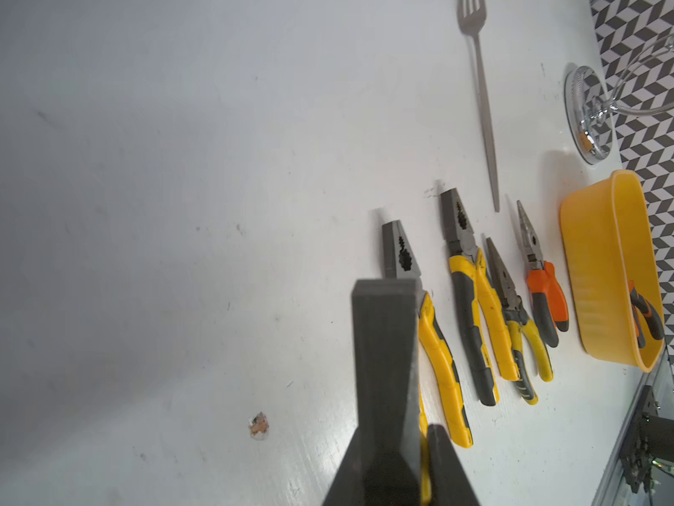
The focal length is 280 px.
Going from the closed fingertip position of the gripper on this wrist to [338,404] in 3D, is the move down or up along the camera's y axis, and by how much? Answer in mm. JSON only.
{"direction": "down", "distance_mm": 33}

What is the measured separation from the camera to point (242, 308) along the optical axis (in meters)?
0.161

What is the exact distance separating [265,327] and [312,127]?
4.84 inches

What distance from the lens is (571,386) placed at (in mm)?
305

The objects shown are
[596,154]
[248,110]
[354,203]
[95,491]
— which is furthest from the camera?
[596,154]

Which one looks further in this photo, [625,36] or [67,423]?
[625,36]

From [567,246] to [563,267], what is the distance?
0.027 metres

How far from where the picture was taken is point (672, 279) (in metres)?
0.498

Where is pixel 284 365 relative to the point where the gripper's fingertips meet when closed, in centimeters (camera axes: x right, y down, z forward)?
(-4.5, 0.4, 7.5)

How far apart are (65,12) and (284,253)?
0.130m

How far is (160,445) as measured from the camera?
0.452 feet

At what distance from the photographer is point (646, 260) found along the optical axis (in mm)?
358

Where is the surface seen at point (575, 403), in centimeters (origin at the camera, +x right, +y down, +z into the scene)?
(30.5, 18.0, 30.5)

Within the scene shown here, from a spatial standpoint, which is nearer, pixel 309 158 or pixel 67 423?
pixel 67 423

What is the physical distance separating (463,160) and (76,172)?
10.60 inches

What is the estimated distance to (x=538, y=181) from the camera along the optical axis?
0.332m

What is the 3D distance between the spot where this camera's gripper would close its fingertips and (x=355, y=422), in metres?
0.098

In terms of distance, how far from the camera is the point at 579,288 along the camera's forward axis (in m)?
0.322

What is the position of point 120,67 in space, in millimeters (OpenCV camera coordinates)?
(-97, -79, 157)

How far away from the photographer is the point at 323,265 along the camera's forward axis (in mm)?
184

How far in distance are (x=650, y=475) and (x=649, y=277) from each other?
32.6 cm

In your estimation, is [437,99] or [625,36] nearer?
[437,99]

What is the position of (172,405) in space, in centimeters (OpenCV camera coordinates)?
(-7.4, 6.7, 14.2)

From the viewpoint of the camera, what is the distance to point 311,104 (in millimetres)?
199

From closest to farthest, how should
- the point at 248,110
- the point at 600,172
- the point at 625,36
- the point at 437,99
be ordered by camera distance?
the point at 248,110 < the point at 437,99 < the point at 600,172 < the point at 625,36

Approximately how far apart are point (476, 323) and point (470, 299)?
20 mm

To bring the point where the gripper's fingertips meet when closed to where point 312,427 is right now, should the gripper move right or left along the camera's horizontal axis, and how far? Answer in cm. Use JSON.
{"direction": "left", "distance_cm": 3.0}
